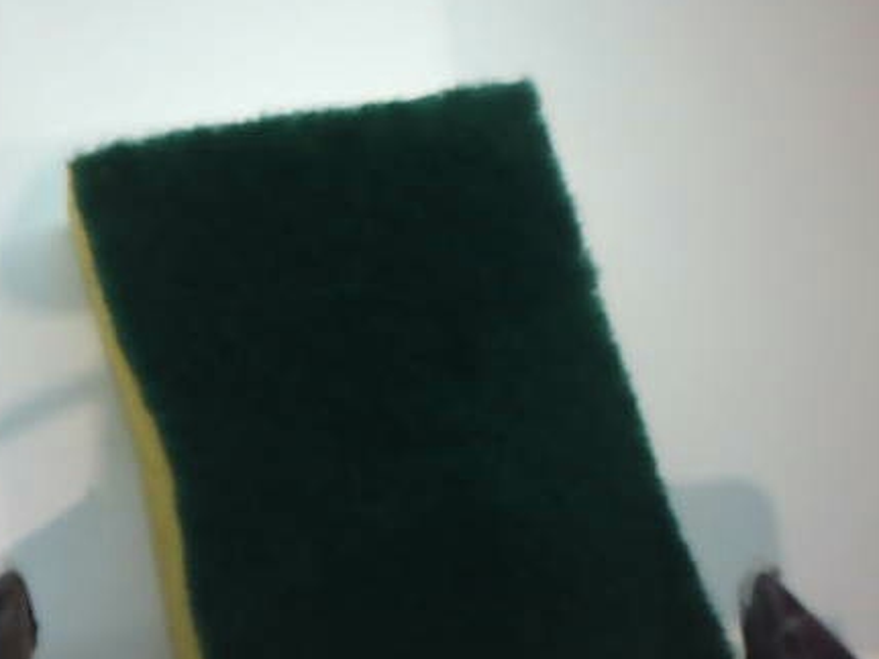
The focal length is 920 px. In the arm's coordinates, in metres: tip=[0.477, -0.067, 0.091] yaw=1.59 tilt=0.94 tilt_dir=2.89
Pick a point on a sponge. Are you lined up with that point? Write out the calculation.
Sponge: at (410, 519)
Where the gripper would land if lowered vertically: (339, 608)
Gap right in the picture ≈ 0.008 m
Gap up in the picture ≈ 0.011 m
Picture right, in the arm's axes = (cos(yaw), sin(yaw)) = (cos(1.59), sin(1.59)) = (-0.019, 1.000)
Picture up, in the arm's axes = (-sin(yaw), cos(yaw)) = (-1.000, -0.019)
Move = gap right × picture right + gap up × picture up = 0.008 × (-0.019, 1.000) + 0.011 × (-1.000, -0.019) = (-0.011, 0.008) m
Goal = tip + move = (0.477, -0.067) + (-0.011, 0.008) = (0.466, -0.059) m
Distance to move = √((-0.011)² + 0.008²) = 0.014 m
Lined up (within 0.02 m)? 0.014 < 0.02, so yes
